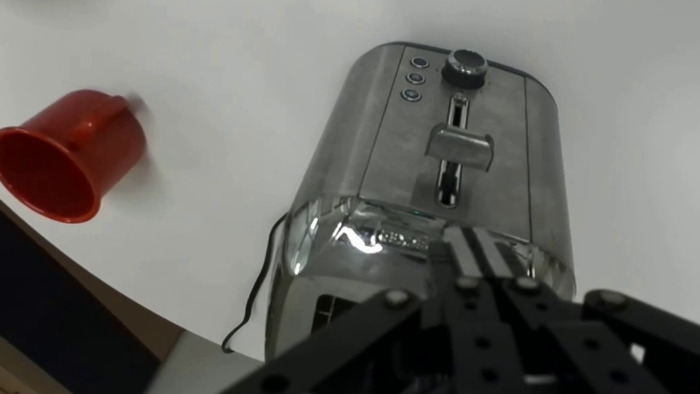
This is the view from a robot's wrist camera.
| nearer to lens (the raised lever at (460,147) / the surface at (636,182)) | the raised lever at (460,147) |
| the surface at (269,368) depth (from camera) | 9.5 centimeters |
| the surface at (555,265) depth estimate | 20.9 centimeters |
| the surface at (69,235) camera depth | 58.0 centimeters |
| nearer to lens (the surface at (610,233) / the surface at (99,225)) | the surface at (610,233) |
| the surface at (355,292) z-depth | 21.8 centimeters |
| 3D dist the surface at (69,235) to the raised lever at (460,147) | 51.1 centimeters |
